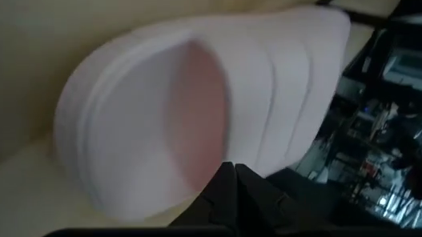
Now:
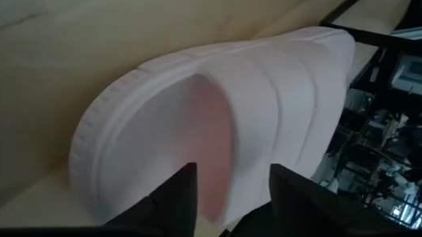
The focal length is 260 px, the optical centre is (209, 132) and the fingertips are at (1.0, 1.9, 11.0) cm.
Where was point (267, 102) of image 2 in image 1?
[262, 74]
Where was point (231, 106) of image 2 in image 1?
[226, 72]
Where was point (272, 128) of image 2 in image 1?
[266, 102]
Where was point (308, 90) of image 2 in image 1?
[304, 66]
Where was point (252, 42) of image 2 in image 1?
[247, 15]
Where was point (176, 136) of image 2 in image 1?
[167, 109]
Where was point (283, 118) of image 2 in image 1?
[277, 94]
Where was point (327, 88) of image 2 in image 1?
[323, 66]
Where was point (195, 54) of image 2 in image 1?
[190, 20]
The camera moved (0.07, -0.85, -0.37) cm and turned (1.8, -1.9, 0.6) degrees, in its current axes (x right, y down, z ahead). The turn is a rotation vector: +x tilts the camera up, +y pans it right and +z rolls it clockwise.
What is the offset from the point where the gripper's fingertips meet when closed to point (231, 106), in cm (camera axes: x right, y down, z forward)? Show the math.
In image 1: (226, 72)
Lens distortion: small
Corrected for the turn = (226, 72) rotated by (-1.8, 1.9, -0.6) degrees = (234, 80)
Disparity in y = 80 - 106 = -26 px
Pixels from centre = 80 - 132 = -52 px
Depth = (focal length · move down - pixels from centre · move ahead) / disparity = (260 · (-0.85) - (-52) · (-0.37)) / (-26) = (-221 - 19.24) / (-26) = -240.24 / (-26) = 9.2 cm
Right of the camera = (x - centre x) · depth / focal length = (231 - 209) · 9.2 / 260 = 0.8 cm
Down from the camera = (y - centre y) · depth / focal length = (106 - 132) · 9.2 / 260 = -0.9 cm
From the fingertips = (right, down, depth) - fingertips = (0.8, -0.9, 9.2) - (1.0, 1.9, 11.0) = (-0.2, -2.8, -1.8) cm
Between the fingers? no
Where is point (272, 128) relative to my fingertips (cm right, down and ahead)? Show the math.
In image 1: (266, 102)
Lens distortion: small
Corrected for the turn = (266, 102) rotated by (-1.8, 1.9, -0.6) degrees = (275, 109)
Disparity in y = 109 - 128 = -19 px
Pixels from centre = 109 - 132 = -23 px
Depth = (focal length · move down - pixels from centre · move ahead) / disparity = (260 · (-0.85) - (-23) · (-0.37)) / (-19) = (-221 - 8.51) / (-19) = -229.51 / (-19) = 12.1 cm
Right of the camera = (x - centre x) · depth / focal length = (272 - 209) · 12.1 / 260 = 2.9 cm
Down from the camera = (y - centre y) · depth / focal length = (128 - 132) · 12.1 / 260 = -0.2 cm
From the fingertips = (right, down, depth) - fingertips = (2.9, -0.2, 12.1) - (1.0, 1.9, 11.0) = (1.9, -2.1, 1.1) cm
Between the fingers? no
